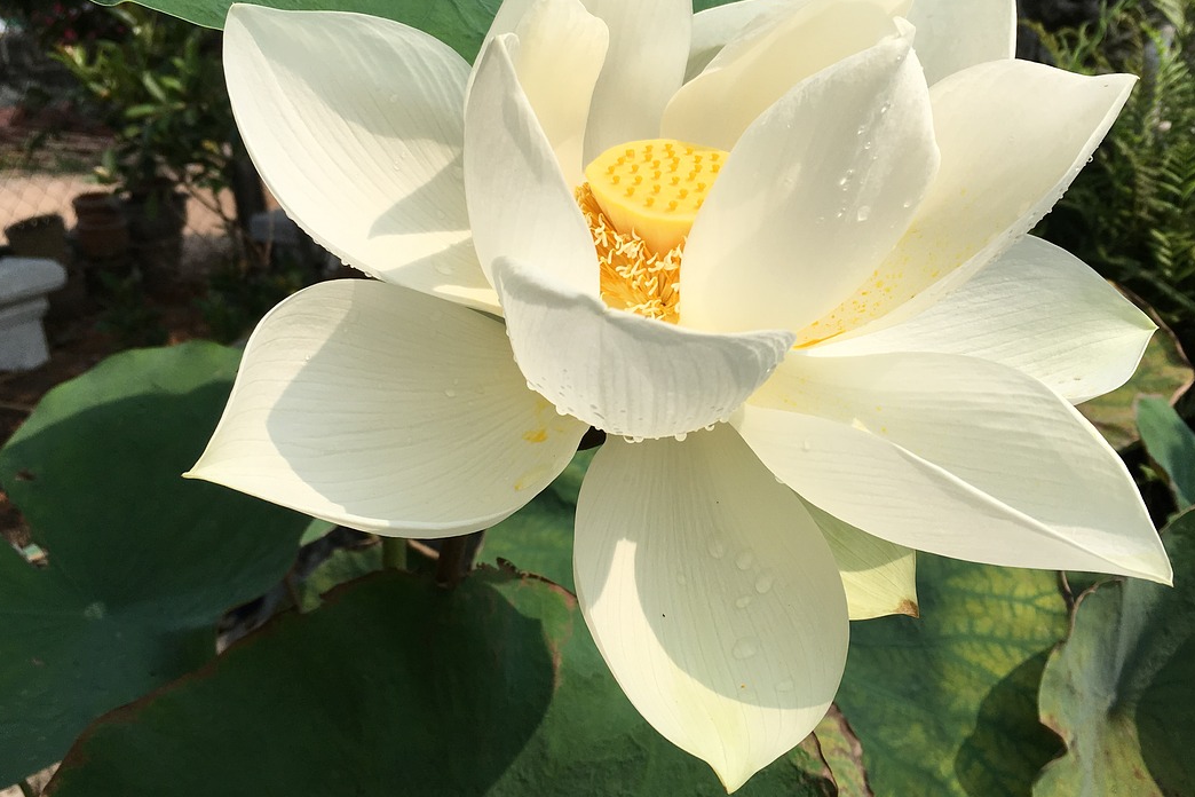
the yellow seed pod width estimate = 1.2 inches
the curved white petal at column 954, row 460 long side = 3.6 inches
viewer distance to the curved white petal at column 954, row 460 = 12.5 inches
the flower center depth value = 13.9 inches
camera-to-yellow seed pod distance = 14.1 inches
